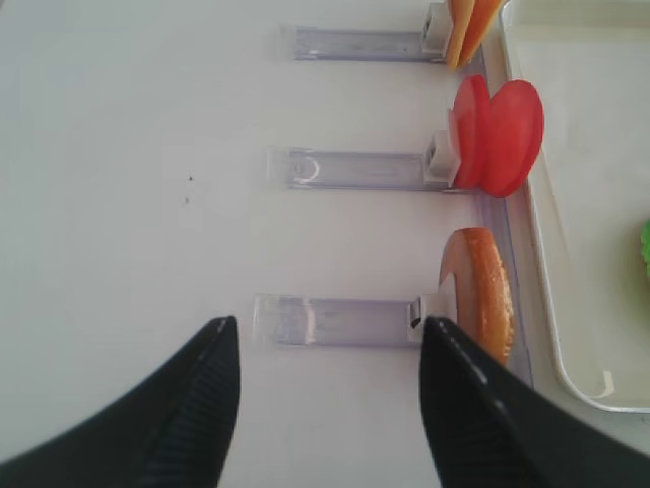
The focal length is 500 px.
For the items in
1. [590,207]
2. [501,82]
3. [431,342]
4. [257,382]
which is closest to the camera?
[431,342]

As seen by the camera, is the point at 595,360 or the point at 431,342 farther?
the point at 595,360

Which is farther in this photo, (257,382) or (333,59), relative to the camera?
(333,59)

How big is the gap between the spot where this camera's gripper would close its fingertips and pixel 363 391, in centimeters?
22.3

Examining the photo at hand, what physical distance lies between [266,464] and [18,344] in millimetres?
185

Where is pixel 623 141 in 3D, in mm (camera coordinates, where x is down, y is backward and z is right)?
(-66, -415, 245)

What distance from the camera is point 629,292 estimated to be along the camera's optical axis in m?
0.36

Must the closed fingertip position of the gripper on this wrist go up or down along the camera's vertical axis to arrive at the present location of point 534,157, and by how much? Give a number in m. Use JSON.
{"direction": "up", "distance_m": 0.070}

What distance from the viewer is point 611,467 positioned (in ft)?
0.20

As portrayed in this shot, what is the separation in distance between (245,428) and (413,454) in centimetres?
10.7

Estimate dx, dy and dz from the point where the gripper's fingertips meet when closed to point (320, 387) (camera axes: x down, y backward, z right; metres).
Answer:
(0.081, -0.206, -0.005)

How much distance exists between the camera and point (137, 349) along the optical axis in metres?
0.34

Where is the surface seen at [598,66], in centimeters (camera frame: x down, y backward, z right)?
(-14.0, -45.2, 24.5)

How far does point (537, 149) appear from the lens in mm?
325

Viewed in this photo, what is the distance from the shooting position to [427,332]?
0.11m

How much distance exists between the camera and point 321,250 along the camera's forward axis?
0.37 metres

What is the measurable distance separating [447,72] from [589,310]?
0.23 metres

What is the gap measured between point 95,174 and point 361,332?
24.3 cm

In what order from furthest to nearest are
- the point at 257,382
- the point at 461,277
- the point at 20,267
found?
the point at 20,267, the point at 257,382, the point at 461,277

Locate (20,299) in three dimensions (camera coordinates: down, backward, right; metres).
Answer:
(0.054, -0.352, -0.214)

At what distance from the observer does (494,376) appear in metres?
0.09

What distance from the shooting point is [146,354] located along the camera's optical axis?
336 mm

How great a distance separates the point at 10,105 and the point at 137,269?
20.1cm

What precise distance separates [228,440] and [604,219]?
366 mm

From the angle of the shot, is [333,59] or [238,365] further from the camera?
[333,59]

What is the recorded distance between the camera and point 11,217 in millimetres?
381

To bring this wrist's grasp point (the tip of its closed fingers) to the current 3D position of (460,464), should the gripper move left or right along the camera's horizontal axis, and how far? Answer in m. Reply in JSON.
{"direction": "right", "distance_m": 0.023}
